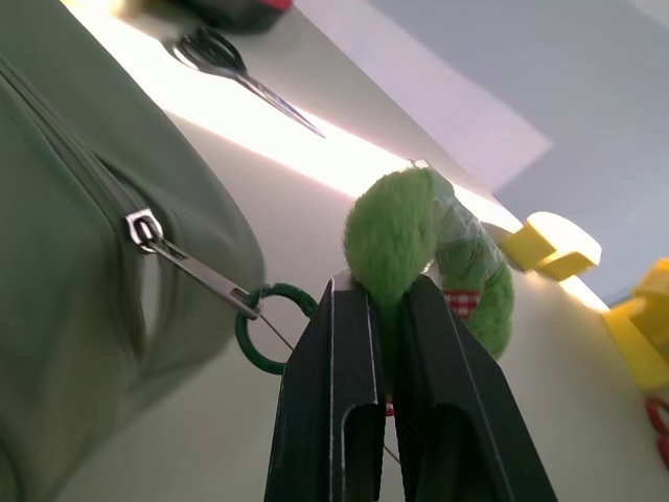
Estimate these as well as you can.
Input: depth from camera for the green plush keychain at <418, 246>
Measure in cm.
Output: ~8.2 centimetres
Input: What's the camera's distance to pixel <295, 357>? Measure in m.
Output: ~0.068 metres
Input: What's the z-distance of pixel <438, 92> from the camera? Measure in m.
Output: ~0.717 metres
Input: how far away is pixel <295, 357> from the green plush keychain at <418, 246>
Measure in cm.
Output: ~3.3 centimetres
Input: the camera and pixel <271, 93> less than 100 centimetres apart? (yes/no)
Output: yes
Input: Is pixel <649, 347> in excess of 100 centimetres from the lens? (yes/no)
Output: no
